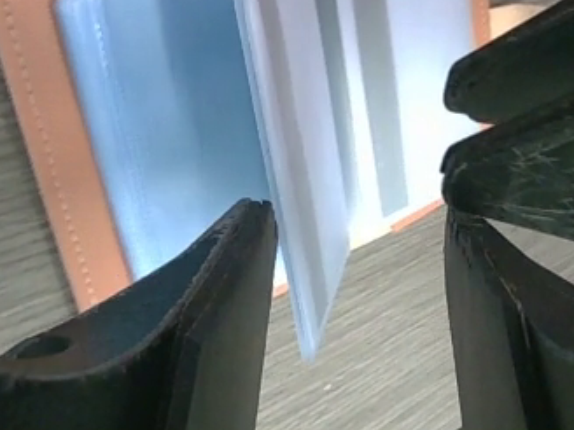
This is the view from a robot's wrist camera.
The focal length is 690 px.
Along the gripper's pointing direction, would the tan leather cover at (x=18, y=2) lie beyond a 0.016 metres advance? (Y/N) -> Y.
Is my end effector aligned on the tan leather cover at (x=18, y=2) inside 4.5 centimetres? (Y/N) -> N.
